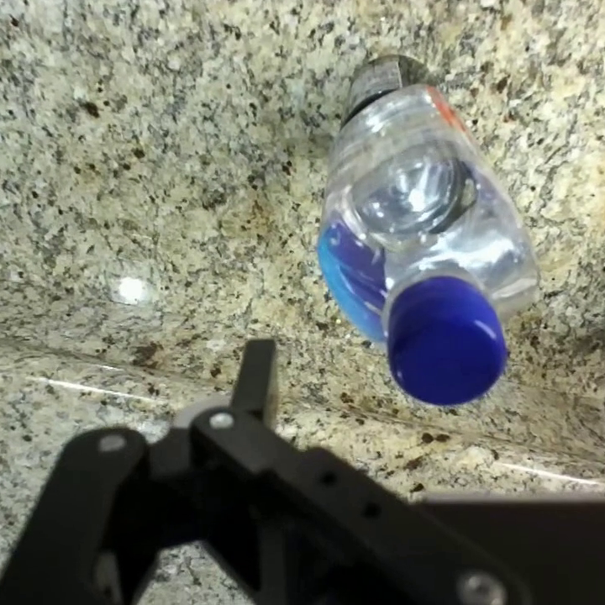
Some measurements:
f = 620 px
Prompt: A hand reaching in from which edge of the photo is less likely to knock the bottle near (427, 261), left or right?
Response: left

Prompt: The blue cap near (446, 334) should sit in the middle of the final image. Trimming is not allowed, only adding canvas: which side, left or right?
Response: right

